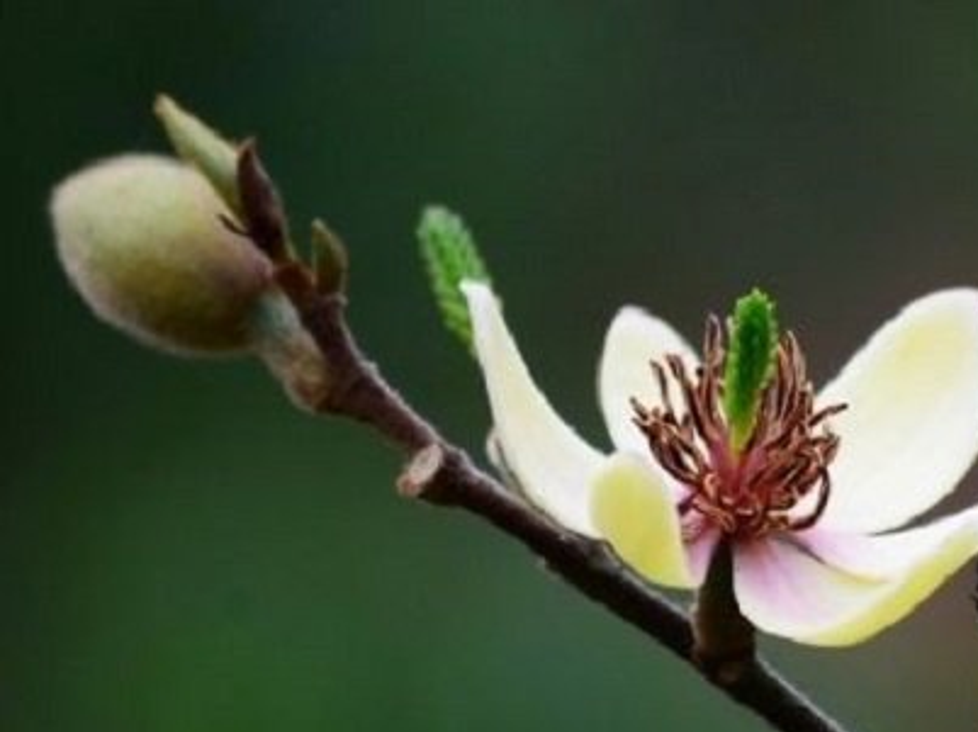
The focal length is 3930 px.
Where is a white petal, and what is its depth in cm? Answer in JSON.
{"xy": [872, 567], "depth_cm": 24.9}
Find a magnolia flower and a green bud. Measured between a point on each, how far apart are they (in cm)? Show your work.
Magnolia flower: at (774, 458), depth ~ 25.6 cm
Green bud: at (159, 256), depth ~ 25.0 cm
Difference in the image plane ~ 4.1 cm
Depth difference = 25.6 - 25.0 = 0.6 cm
Distance = sqrt(difference in the image plane**2 + depth difference**2) = sqrt(4.1**2 + 0.6**2) = 4.1 cm
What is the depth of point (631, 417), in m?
0.27
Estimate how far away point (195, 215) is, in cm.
25.2
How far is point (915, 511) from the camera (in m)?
0.26
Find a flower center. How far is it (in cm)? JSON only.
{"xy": [762, 455], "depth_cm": 25.6}
